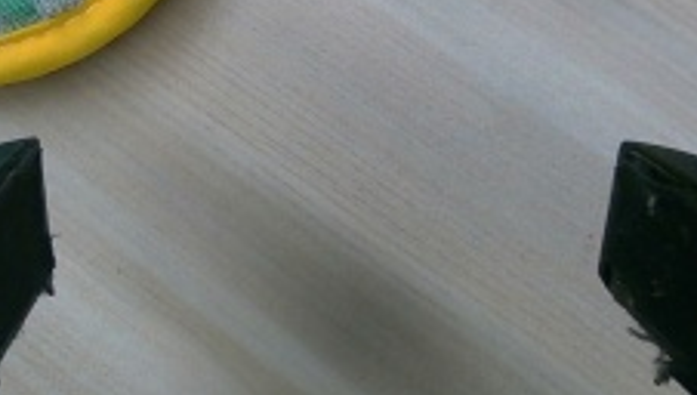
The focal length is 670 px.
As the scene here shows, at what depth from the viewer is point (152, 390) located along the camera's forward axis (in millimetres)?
146

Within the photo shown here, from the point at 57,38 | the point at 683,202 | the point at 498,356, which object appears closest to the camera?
the point at 683,202

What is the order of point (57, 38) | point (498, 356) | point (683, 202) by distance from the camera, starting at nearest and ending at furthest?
1. point (683, 202)
2. point (57, 38)
3. point (498, 356)

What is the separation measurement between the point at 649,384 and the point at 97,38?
0.14m

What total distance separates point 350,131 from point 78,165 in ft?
0.21

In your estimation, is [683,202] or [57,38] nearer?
[683,202]

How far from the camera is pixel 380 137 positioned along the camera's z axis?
156 mm

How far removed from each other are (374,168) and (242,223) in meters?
0.03

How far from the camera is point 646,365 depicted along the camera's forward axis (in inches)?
6.08

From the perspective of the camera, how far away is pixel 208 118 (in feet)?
0.50

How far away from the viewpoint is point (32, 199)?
0.274ft

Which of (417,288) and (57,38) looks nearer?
(57,38)

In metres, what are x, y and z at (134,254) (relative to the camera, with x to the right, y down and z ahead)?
(-0.048, 0.013, 0.149)

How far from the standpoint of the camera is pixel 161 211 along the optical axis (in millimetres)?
150

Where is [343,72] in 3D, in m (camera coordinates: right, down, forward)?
(-0.001, -0.029, 0.157)

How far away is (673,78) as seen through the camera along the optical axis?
163 mm

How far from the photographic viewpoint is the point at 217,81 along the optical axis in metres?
0.15

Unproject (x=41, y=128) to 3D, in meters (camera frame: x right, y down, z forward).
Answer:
(-0.072, -0.016, 0.150)

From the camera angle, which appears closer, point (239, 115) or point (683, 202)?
point (683, 202)

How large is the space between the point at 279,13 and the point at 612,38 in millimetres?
79

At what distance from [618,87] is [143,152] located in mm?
111

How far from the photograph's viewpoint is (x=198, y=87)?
15.4 centimetres

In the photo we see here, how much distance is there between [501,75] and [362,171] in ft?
0.13
